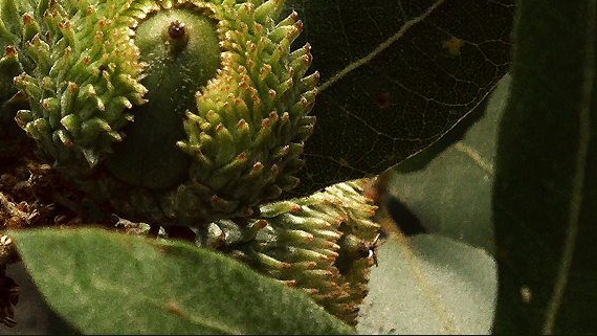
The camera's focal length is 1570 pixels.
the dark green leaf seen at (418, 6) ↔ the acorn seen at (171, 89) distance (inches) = 0.9
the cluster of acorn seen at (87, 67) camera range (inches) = 4.7
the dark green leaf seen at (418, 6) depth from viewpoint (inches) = 5.1
